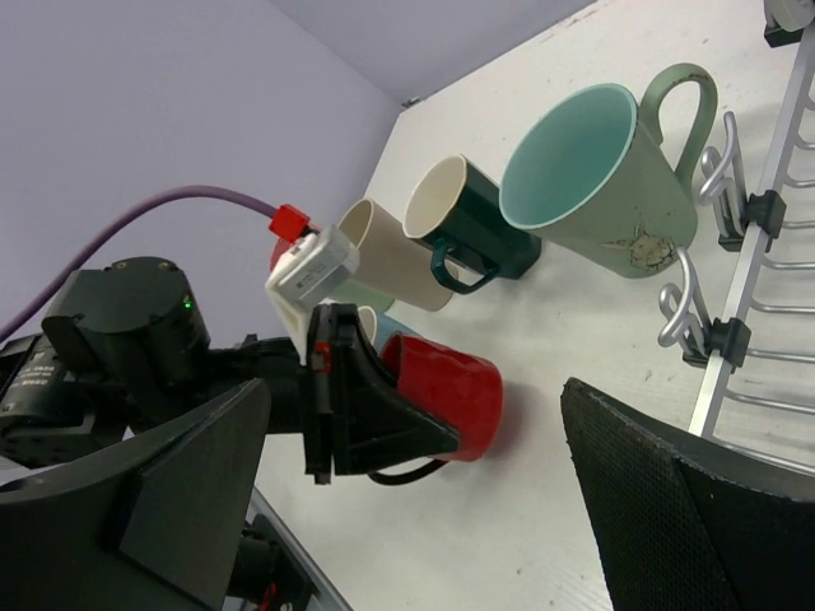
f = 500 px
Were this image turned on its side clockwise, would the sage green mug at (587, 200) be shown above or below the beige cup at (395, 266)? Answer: Below
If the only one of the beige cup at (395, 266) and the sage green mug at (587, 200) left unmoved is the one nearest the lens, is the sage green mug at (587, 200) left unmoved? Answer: Yes
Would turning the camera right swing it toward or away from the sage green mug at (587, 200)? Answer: Toward
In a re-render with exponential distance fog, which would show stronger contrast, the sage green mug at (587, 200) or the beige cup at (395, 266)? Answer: The sage green mug
